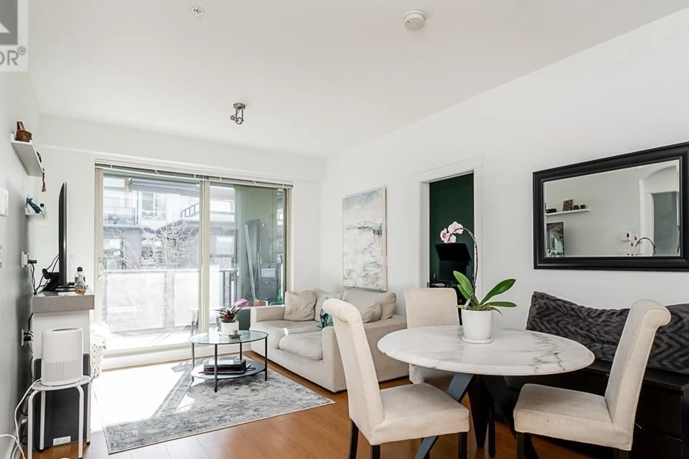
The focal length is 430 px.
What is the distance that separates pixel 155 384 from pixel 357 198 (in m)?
3.00

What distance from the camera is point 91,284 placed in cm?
494

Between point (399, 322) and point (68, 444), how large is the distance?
2692mm

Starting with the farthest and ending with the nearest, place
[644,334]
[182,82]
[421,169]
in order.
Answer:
[421,169] > [182,82] > [644,334]

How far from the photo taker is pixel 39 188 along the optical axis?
4.54 meters

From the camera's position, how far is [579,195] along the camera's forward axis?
116 inches

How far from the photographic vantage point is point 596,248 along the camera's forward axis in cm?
283

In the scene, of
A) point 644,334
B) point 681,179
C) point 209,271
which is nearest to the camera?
point 644,334

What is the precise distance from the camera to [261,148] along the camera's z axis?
5.84 metres

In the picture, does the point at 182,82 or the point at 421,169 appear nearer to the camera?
the point at 182,82

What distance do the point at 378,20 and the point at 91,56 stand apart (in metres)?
2.09

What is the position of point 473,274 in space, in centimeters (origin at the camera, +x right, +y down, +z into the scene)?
(129, 45, 422)

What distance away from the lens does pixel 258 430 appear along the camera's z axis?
3033mm

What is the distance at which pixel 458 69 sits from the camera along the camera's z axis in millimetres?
3344

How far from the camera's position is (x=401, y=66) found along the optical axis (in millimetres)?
3327

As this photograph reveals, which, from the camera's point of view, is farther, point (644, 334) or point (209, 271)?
point (209, 271)

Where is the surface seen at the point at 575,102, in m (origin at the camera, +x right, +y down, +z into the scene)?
(1.66, -0.91, 3.03)

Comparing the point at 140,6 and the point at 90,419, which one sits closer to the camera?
the point at 140,6

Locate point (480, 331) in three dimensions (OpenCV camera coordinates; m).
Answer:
(0.72, 0.54, 2.23)

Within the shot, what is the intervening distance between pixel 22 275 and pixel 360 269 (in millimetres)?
3245

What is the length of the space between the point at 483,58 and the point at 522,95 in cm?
52

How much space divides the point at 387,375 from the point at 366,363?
7.46 feet

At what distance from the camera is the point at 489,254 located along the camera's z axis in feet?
12.0
